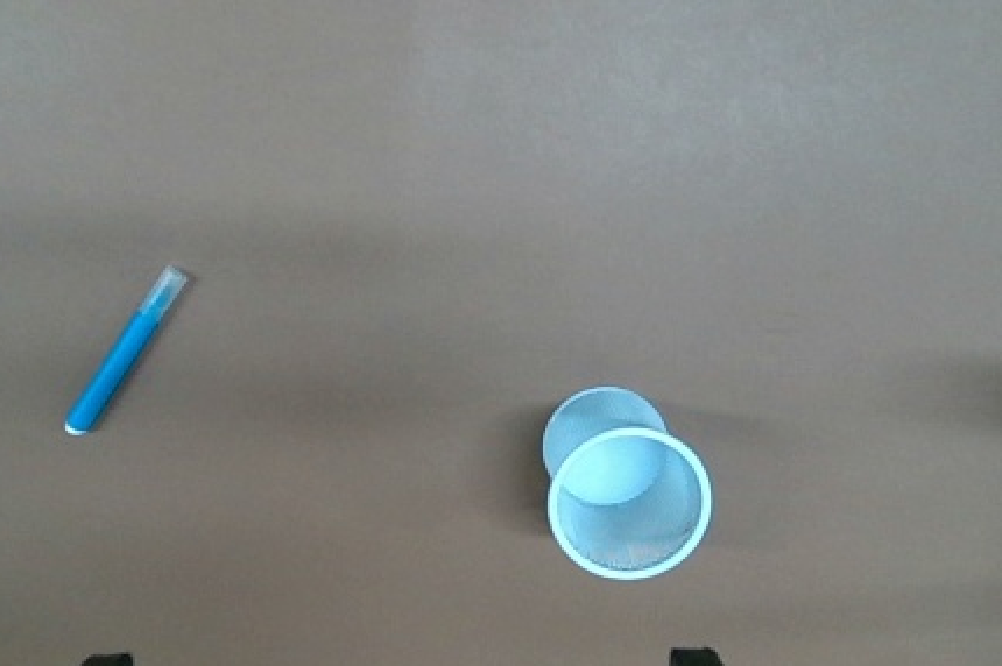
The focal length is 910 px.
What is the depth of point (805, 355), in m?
0.572
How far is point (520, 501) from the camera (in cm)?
60.2
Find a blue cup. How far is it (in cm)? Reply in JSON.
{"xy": [627, 501], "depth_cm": 58.6}
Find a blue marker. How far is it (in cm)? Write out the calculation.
Pixel: (126, 352)
Opposite edges: (71, 435), (179, 272)
Size in pixels = √((179 − 71)² + (435 − 272)²) = 196 px
Physical size ≈ 13.2 cm
Depth = focal length × physical size ÷ size in pixels = 910 × 13.2 ÷ 196 = 61.3 cm
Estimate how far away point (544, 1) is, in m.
0.535
